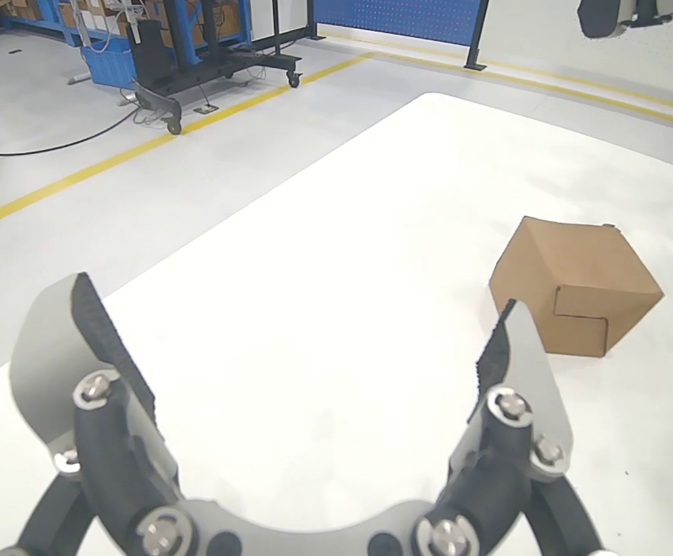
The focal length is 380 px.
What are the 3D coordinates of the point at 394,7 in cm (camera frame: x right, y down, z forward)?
(46.1, -215.3, 300.9)

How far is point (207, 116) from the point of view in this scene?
2151 millimetres

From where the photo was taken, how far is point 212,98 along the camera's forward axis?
7.722 feet

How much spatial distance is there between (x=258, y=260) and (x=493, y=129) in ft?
1.634

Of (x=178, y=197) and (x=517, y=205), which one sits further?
(x=178, y=197)

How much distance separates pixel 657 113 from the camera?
2.425 meters

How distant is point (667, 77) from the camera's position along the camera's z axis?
2.348 meters

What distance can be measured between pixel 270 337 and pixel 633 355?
31.4cm

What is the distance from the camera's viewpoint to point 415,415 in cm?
27.5

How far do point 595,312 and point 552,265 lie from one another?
49 millimetres

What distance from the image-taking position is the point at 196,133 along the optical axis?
6.477 feet

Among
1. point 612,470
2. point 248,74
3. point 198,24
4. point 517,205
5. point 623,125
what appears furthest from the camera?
point 248,74

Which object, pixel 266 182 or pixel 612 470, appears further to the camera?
pixel 266 182

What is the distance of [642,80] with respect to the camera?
2.432m

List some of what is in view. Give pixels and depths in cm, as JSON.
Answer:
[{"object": "carton", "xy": [577, 297], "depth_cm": 27.8}]

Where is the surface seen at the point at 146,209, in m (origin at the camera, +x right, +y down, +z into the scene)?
(-0.751, -0.271, 1.443)

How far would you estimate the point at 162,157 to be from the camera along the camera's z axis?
5.790ft

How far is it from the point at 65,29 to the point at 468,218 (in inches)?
171.93
